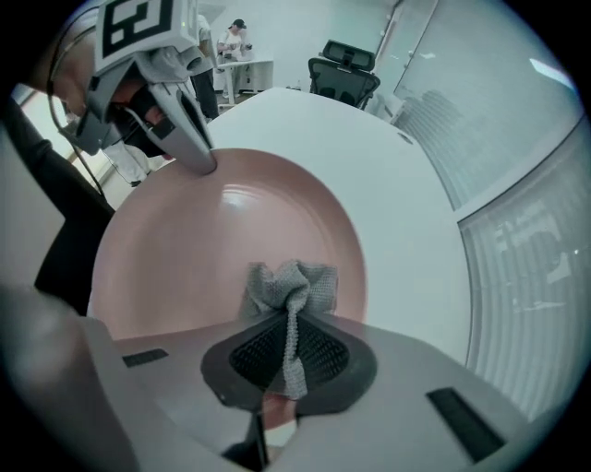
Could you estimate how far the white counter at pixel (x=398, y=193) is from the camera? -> About 20.4 centimetres
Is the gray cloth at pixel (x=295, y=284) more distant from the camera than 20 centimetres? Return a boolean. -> False
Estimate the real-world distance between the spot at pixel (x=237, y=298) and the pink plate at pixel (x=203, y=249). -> About 5.5 centimetres
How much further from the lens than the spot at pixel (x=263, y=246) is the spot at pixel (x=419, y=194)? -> About 9.2 centimetres
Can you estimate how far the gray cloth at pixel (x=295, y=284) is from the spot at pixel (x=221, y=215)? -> About 9.8 centimetres
